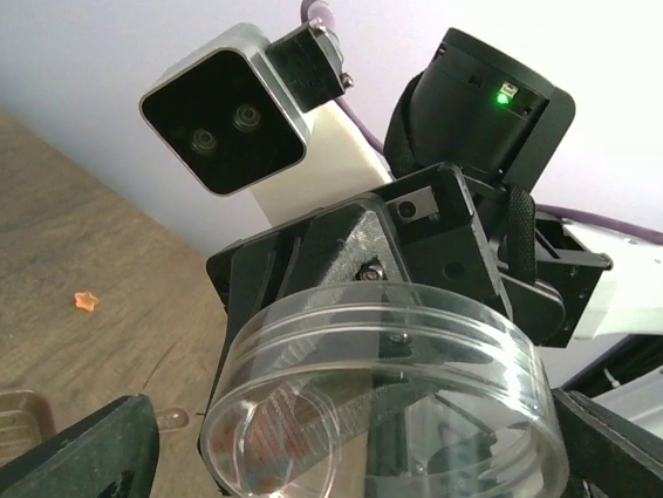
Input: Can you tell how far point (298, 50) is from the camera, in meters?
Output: 0.135 m
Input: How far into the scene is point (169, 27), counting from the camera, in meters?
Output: 0.567 m
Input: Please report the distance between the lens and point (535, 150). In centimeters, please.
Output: 20.7 cm
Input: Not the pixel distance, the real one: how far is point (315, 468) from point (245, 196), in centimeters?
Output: 57.6 cm
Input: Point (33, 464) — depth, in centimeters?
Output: 6.6 cm
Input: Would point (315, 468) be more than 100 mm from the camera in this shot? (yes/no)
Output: no
